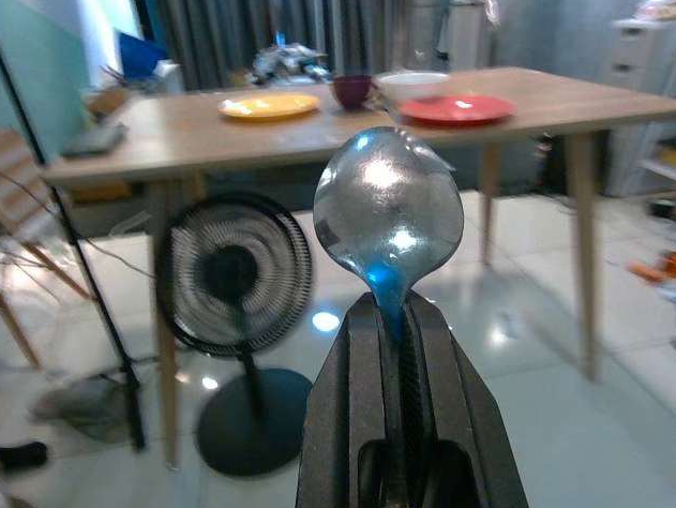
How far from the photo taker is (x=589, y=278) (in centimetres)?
95.3

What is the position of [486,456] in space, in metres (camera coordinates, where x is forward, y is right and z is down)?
(0.067, 0.023, 0.031)

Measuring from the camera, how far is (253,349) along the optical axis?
0.805m

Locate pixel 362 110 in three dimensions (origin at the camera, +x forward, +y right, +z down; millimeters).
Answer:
(841, 47, -278)

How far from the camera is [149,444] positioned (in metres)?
1.007

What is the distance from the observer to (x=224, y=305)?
79.1 cm

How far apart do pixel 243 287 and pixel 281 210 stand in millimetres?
161

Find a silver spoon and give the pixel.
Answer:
(388, 217)

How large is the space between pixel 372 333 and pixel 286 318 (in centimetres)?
75.7

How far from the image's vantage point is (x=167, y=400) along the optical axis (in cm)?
89.1

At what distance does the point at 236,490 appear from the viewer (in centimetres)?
89.7

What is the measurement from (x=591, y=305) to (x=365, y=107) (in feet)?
2.198

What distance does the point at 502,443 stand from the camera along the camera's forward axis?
0.233ft

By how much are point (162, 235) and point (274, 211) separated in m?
0.204

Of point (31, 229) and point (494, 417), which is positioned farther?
point (31, 229)

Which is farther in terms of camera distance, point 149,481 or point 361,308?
point 149,481

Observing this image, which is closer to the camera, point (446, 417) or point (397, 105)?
point (446, 417)

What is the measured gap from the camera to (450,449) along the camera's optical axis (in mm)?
67

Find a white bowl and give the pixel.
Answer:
(414, 83)
